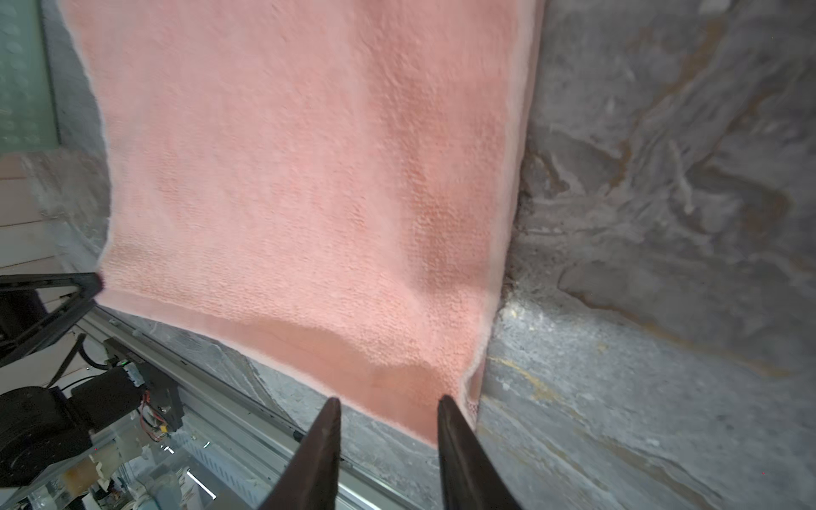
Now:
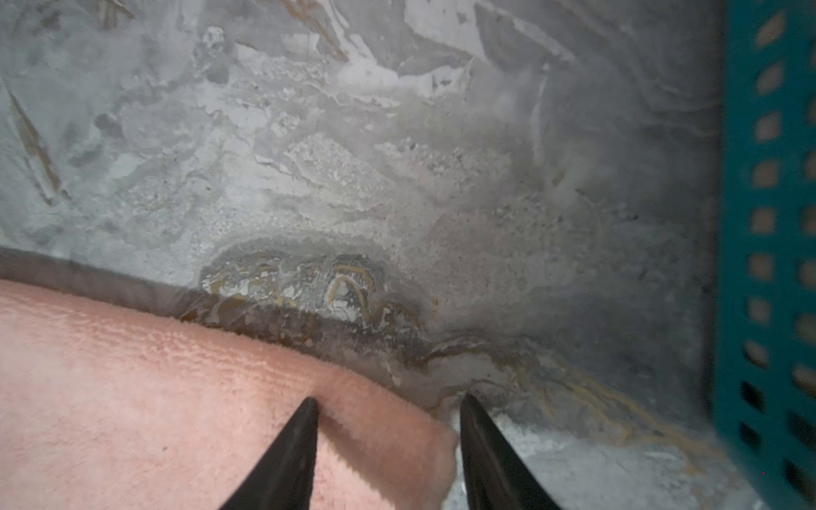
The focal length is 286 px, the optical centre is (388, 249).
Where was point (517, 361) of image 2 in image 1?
moved
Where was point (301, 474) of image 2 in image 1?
on the gripper
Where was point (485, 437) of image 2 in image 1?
on the gripper
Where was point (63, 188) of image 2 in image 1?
out of view
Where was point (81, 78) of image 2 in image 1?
out of view
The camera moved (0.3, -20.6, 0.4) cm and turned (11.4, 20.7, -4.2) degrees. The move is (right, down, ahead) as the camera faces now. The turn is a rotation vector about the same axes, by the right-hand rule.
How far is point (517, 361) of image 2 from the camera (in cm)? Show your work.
In image 1: it moved, so can't triangulate
Depth ≈ 10.1 cm
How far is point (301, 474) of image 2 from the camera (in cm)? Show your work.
In image 1: it moves with the camera, so can't triangulate
Depth ≈ 7.7 cm
